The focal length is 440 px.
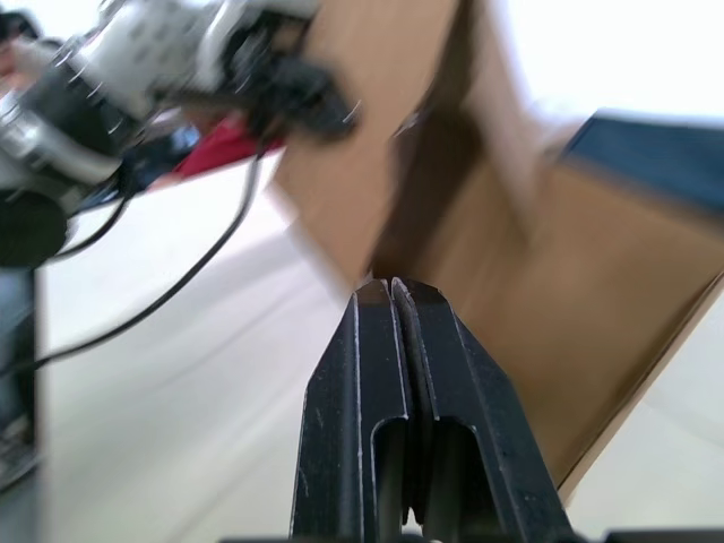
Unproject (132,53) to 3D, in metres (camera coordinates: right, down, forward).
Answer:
(-0.123, -0.115, 0.233)

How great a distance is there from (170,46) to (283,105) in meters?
0.085

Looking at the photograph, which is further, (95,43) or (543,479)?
(95,43)

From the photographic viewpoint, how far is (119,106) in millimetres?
245

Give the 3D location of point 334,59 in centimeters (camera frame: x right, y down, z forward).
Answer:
(-1.2, -8.9, 18.7)

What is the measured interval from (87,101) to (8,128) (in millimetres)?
42

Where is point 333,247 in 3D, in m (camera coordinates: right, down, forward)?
(-0.012, -0.009, 0.182)

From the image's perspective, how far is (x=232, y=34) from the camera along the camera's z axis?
0.682ft

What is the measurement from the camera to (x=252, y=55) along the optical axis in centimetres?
20.9

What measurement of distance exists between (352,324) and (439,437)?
2.3cm

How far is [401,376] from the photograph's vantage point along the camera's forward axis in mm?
63

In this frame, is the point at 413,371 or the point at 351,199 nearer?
the point at 413,371

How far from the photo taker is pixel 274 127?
0.221m

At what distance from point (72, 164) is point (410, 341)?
0.255 m

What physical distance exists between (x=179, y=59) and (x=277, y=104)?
0.259 ft

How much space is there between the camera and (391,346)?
0.223ft

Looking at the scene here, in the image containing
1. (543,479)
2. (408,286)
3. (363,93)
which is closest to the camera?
(543,479)

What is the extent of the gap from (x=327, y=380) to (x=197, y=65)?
0.247m

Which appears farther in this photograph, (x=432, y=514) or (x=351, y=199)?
(x=351, y=199)

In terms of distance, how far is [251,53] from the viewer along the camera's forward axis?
0.209 m

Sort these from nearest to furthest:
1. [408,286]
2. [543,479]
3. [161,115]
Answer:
1. [543,479]
2. [408,286]
3. [161,115]

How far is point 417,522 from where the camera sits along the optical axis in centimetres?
6.6

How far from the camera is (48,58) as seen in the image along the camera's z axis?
241 millimetres
